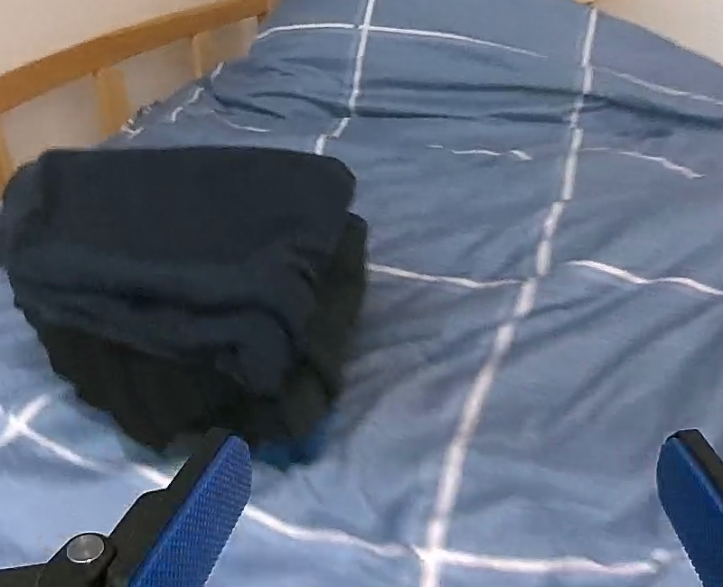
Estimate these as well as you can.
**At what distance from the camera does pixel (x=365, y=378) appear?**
16 inches

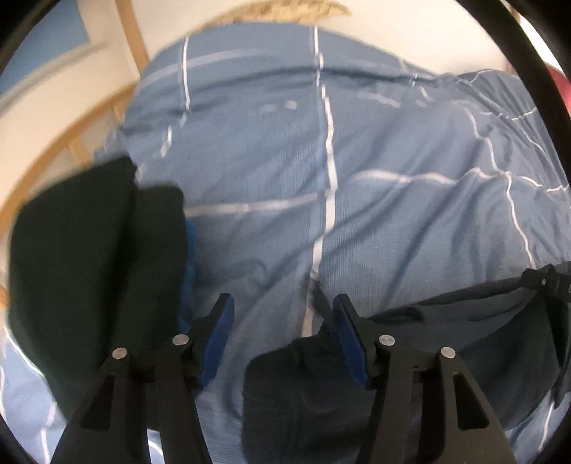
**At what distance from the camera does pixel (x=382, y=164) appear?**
9 inches

